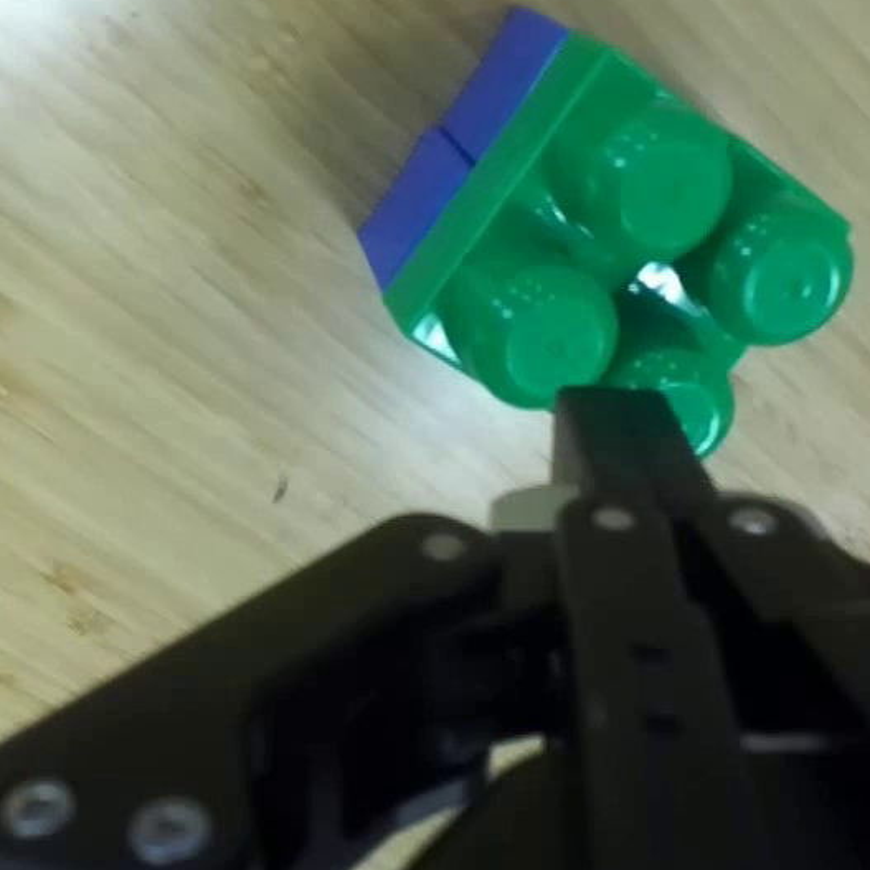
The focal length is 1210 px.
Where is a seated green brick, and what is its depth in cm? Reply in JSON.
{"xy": [633, 255], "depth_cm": 20.5}
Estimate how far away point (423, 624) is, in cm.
11.1
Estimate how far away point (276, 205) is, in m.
0.272
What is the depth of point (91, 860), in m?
0.082
